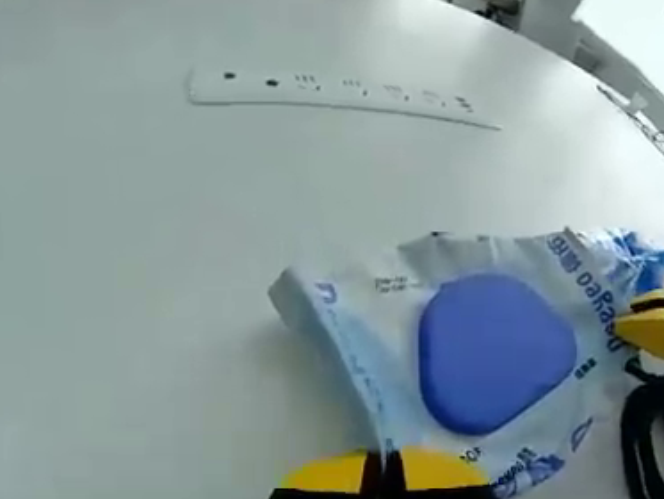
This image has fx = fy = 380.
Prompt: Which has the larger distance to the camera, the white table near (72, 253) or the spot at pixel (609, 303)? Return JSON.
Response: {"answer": "spot at pixel (609, 303)"}

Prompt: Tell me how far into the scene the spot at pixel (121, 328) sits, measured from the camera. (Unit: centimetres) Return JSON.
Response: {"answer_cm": 13}

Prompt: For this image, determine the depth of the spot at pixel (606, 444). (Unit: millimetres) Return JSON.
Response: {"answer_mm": 152}

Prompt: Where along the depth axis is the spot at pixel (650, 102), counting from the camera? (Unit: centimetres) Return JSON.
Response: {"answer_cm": 150}

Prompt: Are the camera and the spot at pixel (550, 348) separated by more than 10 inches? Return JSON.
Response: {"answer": false}

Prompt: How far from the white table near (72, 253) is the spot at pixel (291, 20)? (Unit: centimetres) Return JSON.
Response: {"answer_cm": 35}

